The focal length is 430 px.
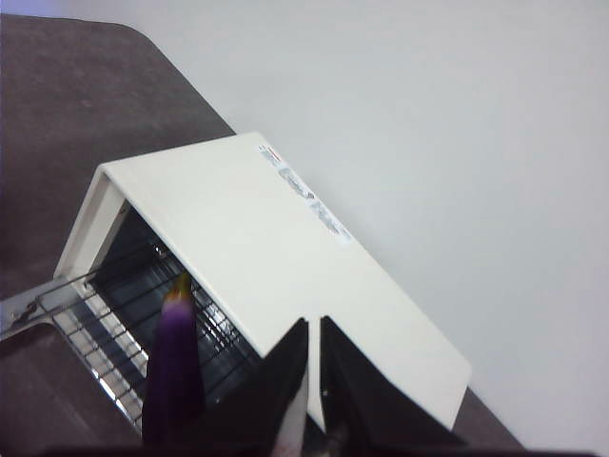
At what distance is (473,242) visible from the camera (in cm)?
67.2

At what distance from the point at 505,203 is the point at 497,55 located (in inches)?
8.03

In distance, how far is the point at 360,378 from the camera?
8.5cm

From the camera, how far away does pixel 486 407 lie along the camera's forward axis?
76.6 cm

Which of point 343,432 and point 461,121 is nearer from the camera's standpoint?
point 343,432

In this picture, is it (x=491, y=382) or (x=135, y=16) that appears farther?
(x=135, y=16)

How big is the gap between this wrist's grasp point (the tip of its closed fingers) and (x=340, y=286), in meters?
0.29

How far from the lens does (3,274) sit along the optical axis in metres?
0.43

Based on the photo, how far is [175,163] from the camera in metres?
0.39

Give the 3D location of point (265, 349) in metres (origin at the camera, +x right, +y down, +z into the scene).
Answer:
(-0.035, 0.091, 0.317)

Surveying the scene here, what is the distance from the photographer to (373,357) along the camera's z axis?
378 mm

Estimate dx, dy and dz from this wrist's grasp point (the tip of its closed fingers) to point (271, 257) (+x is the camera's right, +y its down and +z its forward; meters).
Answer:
(-0.037, -0.003, 0.258)

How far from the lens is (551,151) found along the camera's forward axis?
0.58 m

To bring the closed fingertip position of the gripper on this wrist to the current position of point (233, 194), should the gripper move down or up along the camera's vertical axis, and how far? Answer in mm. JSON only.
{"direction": "up", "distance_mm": 60}

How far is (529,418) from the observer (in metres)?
0.73

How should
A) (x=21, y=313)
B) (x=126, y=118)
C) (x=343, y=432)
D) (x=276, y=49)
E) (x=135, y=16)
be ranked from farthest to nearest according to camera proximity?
1. (x=135, y=16)
2. (x=276, y=49)
3. (x=126, y=118)
4. (x=21, y=313)
5. (x=343, y=432)

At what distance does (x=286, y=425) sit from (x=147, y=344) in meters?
0.38

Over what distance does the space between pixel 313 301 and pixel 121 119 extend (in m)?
0.47

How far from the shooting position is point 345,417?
0.250ft

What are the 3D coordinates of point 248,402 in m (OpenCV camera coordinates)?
(-0.011, 0.031, 0.077)

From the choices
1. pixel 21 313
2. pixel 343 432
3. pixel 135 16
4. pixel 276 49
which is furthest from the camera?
pixel 135 16

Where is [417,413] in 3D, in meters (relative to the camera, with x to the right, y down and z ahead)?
(0.018, 0.032, 0.073)

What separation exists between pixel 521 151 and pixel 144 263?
509mm

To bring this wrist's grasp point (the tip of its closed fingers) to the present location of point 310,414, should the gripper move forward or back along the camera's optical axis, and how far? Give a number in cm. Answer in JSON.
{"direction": "forward", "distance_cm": 18.9}

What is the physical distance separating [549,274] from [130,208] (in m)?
0.57

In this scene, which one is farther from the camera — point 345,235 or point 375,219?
point 375,219

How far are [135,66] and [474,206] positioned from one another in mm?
628
